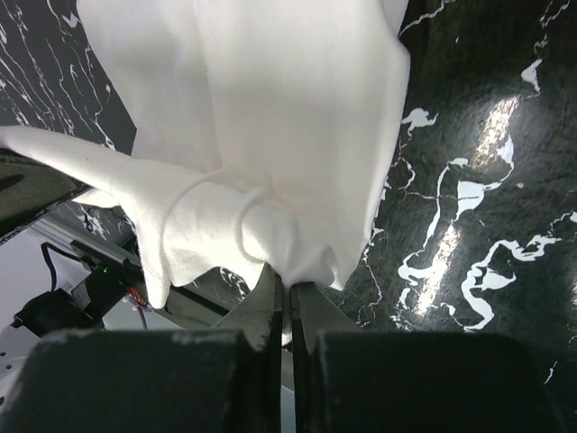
Tell me if the surface at <358, 228> is nearer to the camera than 0.37 m. Yes or no?
Answer:
Yes
Depth reading at the surface at <417, 46>? Answer in meters.
Answer:
About 0.148 m
I'd like the distance from the camera to the surface at <70, 79>. Answer in meters.
Answer:
About 0.293 m
